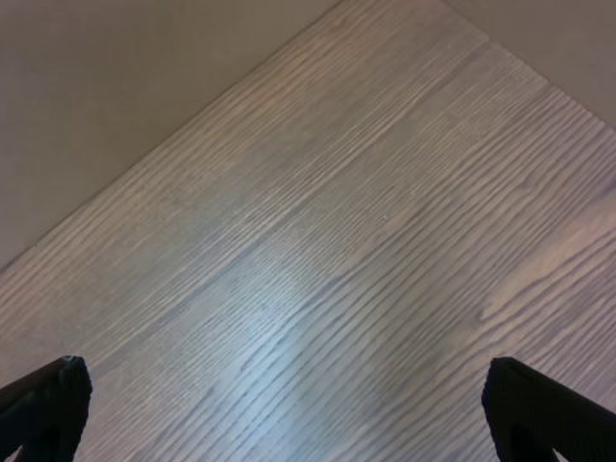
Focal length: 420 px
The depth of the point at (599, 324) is 41.8 cm.
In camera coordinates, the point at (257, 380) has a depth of 41.0 cm.
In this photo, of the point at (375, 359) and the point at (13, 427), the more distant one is the point at (375, 359).
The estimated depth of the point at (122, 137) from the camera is 43.1 cm.
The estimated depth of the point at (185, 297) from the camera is 43.5 cm.
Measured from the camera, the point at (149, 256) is 44.8 cm away.
